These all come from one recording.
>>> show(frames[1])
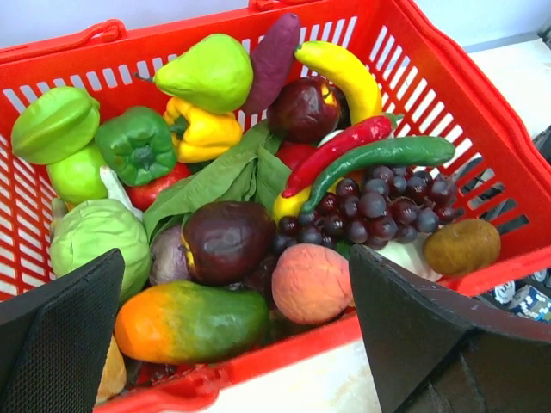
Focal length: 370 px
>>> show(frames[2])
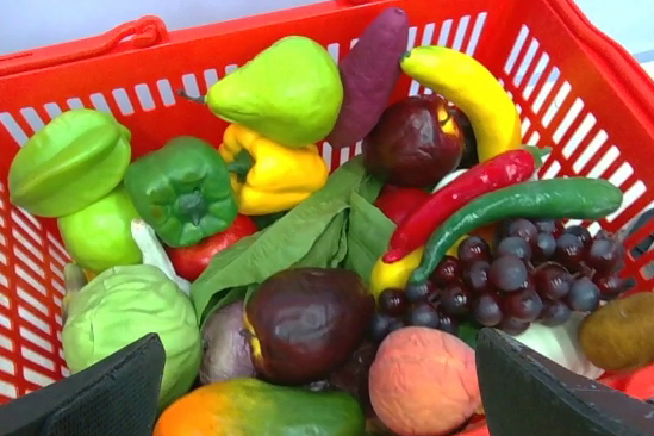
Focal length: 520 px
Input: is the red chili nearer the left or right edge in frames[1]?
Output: right
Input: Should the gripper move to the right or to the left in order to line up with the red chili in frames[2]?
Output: right
